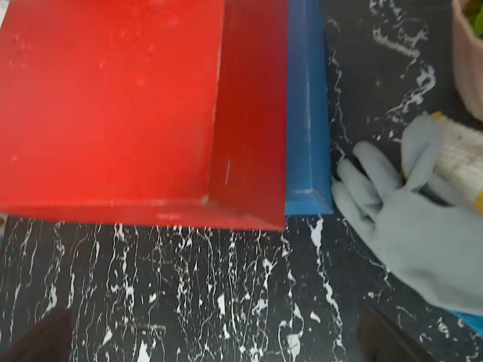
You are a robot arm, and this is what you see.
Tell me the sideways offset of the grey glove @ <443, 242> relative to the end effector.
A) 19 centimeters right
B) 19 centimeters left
A
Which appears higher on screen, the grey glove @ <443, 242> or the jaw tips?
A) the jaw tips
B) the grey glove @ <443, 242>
B
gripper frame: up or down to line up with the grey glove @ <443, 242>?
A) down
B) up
A
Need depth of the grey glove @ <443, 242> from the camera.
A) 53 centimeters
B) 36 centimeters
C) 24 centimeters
C
